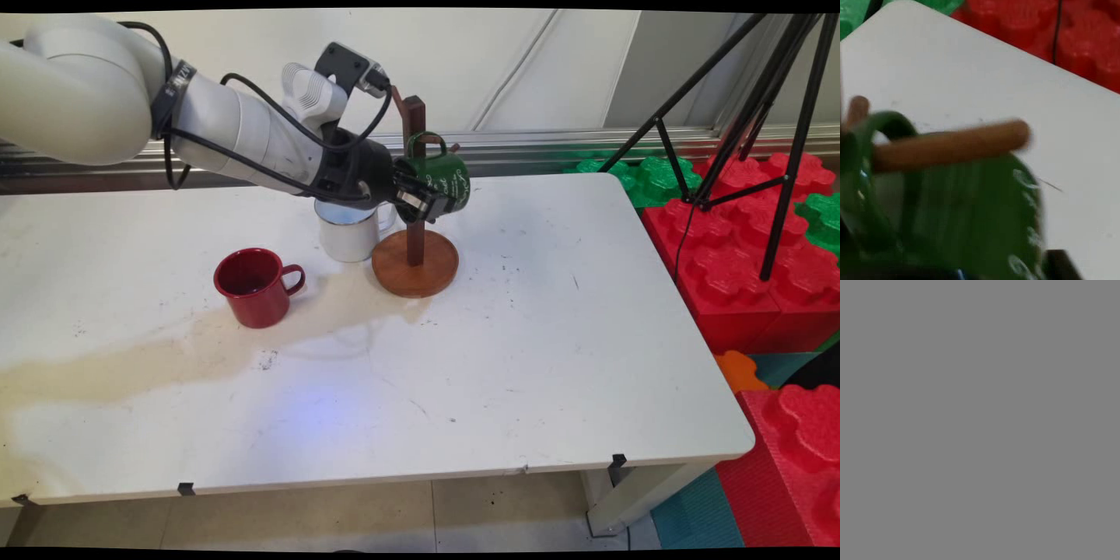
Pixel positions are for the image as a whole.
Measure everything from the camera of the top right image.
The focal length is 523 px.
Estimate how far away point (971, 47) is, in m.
0.630
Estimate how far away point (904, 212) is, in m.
0.169
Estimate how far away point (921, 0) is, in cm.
78.0
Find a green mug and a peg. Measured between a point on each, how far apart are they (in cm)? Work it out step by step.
Green mug: at (957, 218), depth ≈ 16.8 cm
Peg: at (951, 145), depth ≈ 15.2 cm
Offset in the image plane ≈ 2.2 cm
Depth offset = 16.8 - 15.2 = 1.6 cm
Distance = sqrt(offset in the image plane^2 + depth offset^2) = sqrt(2.2^2 + 1.6^2) = 2.7 cm
